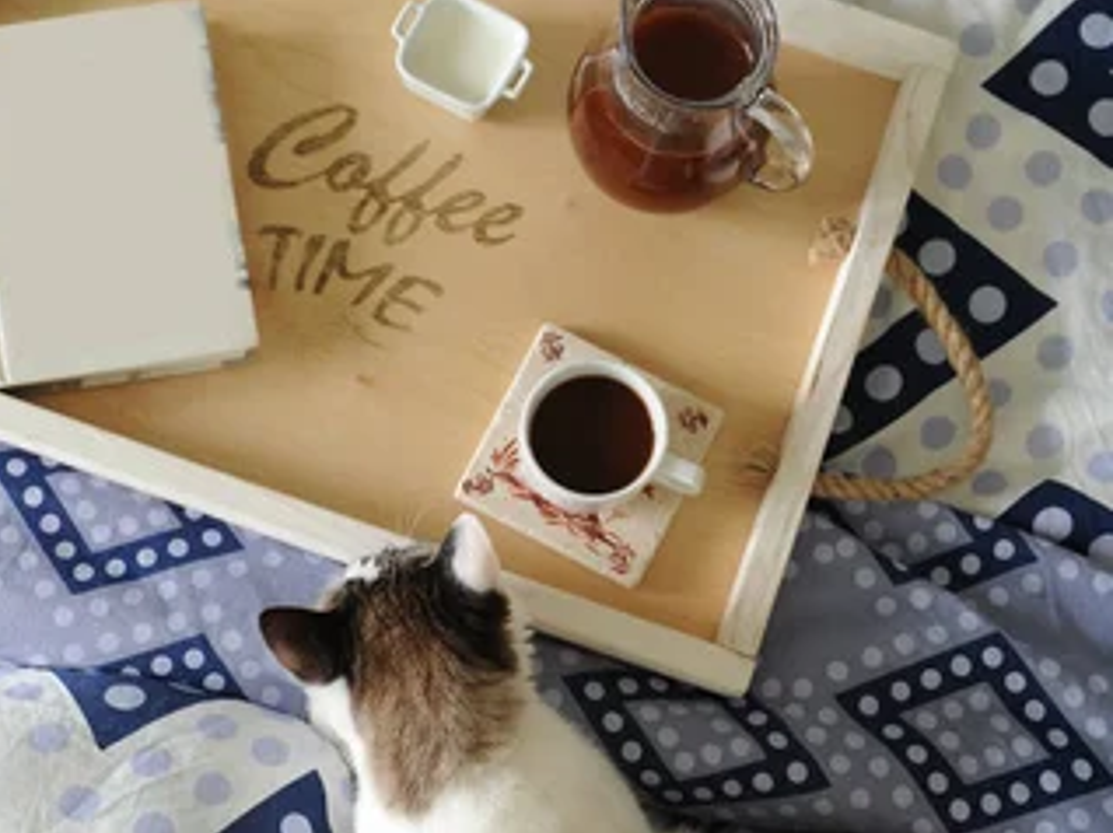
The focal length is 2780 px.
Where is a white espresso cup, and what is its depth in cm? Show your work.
Pixel: (600, 439)
Edges: (523, 407), (705, 477)
Apparent span = √((705 - 523)² + (477 - 407)²) = 195 px
True span ≈ 9.5 cm
Distance = focal length × true span / apparent span = 2780 × 9.5 / 195 = 135.4 cm
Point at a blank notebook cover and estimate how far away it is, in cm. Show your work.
Pixel: (99, 197)
Edges: (68, 19), (131, 376)
Apparent span = √((131 - 68)² + (376 - 19)²) = 363 px
True span ≈ 17.8 cm
Distance = focal length × true span / apparent span = 2780 × 17.8 / 363 = 136.3 cm
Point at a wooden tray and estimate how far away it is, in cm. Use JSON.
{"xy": [334, 187], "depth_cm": 138.9}
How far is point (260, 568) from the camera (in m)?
1.38
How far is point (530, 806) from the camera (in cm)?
126.7
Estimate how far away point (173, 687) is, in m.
1.35
